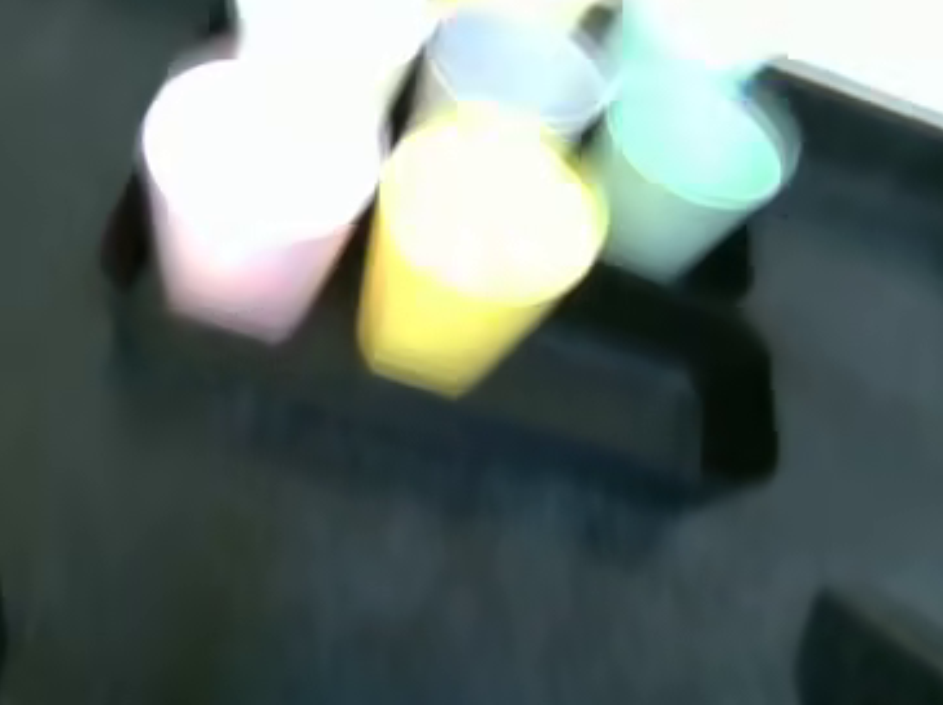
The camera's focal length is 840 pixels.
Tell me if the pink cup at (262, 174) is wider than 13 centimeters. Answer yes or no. No
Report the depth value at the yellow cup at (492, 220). ~29.8 centimeters
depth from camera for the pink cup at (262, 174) ~29.8 centimeters
